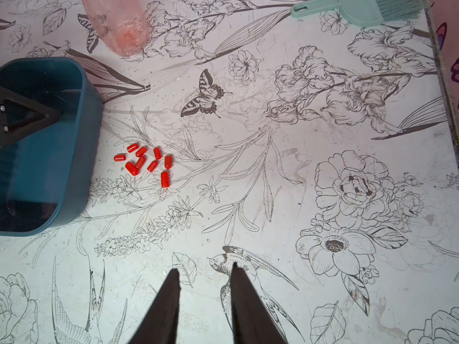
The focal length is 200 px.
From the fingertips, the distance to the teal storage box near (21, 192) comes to 39.4 centimeters.
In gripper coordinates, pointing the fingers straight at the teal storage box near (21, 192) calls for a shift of 31.2 centimeters left and 10.1 centimeters down.
